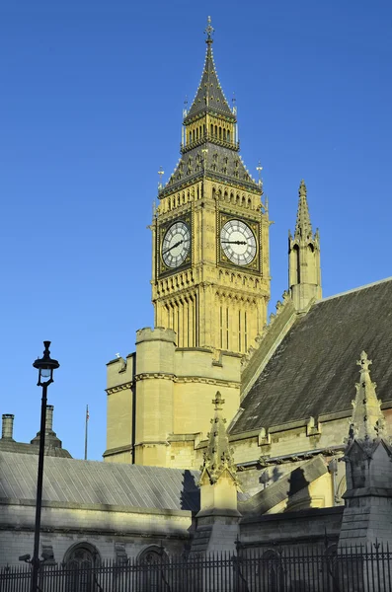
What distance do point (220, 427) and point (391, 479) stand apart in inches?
337

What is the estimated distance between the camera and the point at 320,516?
32.9m

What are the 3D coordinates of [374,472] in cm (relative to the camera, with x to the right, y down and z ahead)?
(512, 505, 2889)

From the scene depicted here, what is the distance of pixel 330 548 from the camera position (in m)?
31.7

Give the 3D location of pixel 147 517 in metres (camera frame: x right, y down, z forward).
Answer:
(-1.88, 8.61, 39.19)

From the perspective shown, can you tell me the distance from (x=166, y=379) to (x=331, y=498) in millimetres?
13754

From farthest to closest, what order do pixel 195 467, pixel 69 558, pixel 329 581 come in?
pixel 195 467 > pixel 69 558 > pixel 329 581

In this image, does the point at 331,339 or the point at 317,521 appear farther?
the point at 331,339

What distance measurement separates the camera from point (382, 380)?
139ft

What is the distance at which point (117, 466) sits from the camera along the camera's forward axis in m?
43.5

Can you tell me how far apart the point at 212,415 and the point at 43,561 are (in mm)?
21590

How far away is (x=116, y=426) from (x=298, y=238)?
15.4m

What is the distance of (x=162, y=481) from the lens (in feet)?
144

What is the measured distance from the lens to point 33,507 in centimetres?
3647

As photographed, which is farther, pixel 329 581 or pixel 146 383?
pixel 146 383

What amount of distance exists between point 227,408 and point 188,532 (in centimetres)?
1209

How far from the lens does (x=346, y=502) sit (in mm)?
29266

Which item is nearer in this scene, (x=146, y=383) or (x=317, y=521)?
(x=317, y=521)

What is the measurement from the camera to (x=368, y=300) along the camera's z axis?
51000 millimetres

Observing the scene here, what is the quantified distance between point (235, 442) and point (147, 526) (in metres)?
9.44

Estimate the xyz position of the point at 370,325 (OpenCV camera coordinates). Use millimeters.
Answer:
(8339, 1390, 48125)

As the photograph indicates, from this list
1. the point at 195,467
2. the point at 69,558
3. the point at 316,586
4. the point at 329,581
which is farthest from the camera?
the point at 195,467

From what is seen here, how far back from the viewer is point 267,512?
38031 millimetres
